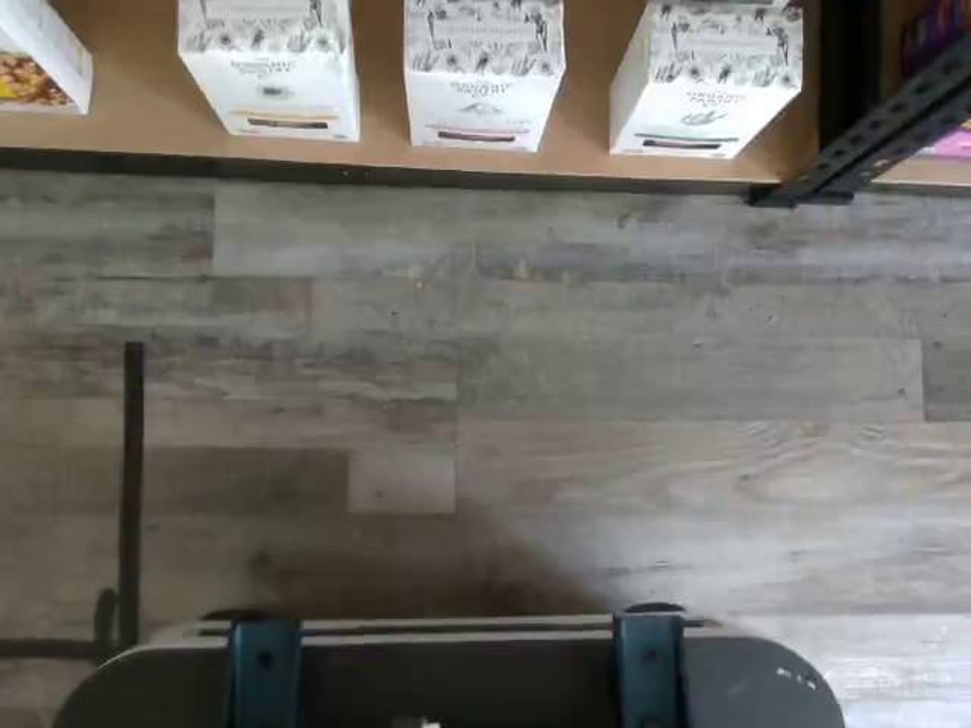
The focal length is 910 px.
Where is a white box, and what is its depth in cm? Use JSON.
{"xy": [483, 59], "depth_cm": 70.2}
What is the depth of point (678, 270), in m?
0.96
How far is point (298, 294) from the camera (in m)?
0.93
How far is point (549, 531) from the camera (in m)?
0.93
